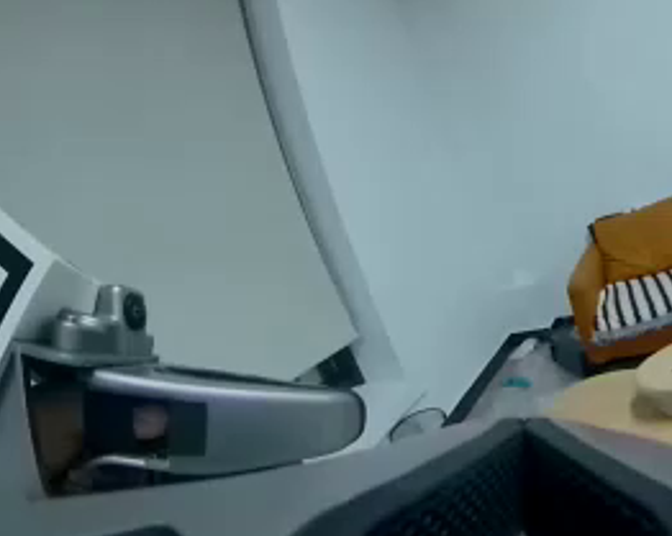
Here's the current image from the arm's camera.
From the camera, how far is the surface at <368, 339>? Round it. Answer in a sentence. The surface at <368, 339> sits 63 in from the camera.
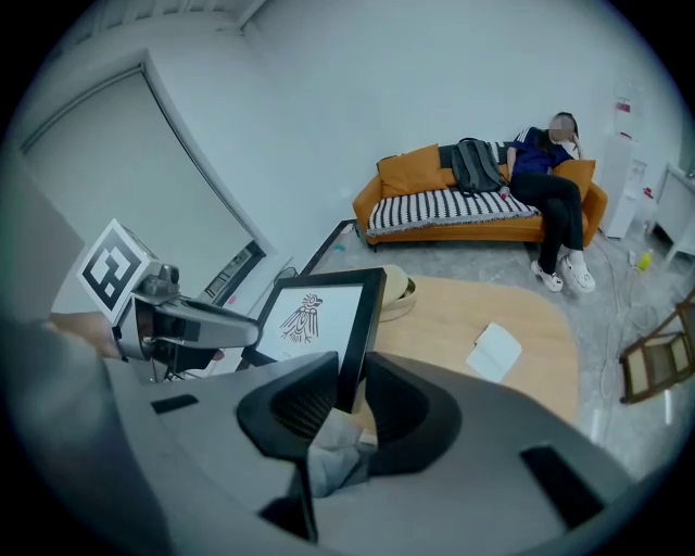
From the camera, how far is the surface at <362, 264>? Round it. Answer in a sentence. The surface at <362, 264> sits 56 in from the camera.
